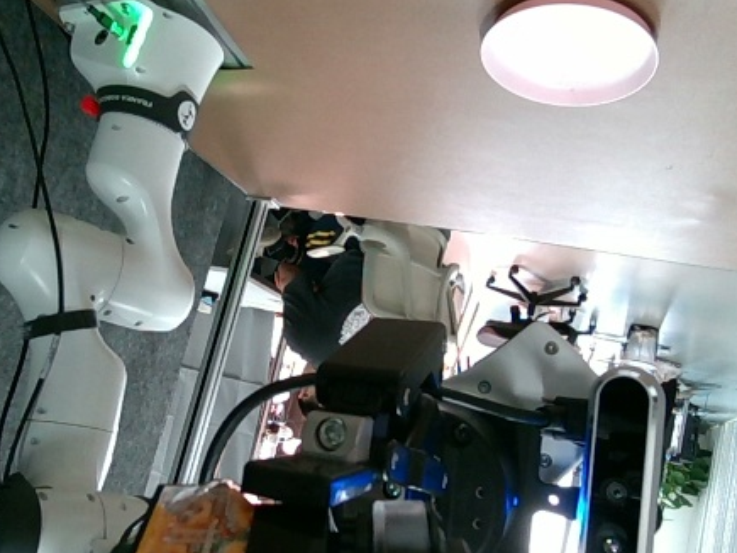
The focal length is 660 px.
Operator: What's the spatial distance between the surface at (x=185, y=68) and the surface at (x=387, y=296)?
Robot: Approximately 1488mm.
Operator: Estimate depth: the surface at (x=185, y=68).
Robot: Approximately 827mm.
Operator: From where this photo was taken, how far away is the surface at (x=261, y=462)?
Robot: Approximately 164mm.
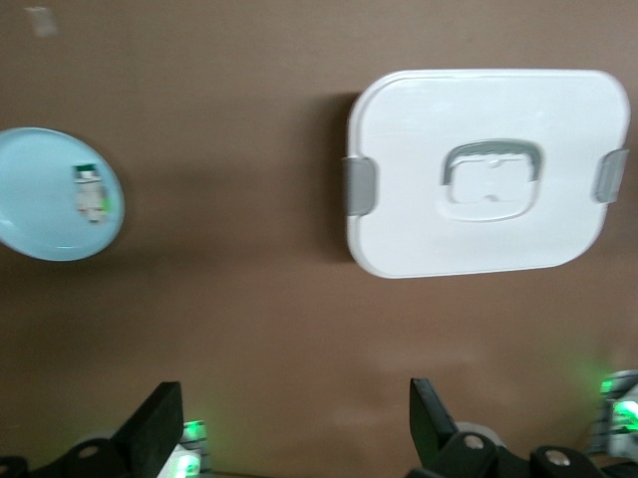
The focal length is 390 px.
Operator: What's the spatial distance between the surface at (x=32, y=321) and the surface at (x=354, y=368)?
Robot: Approximately 535mm.
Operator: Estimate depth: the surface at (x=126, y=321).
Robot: Approximately 618mm.
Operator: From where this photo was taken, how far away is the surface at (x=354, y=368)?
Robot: Approximately 709mm.
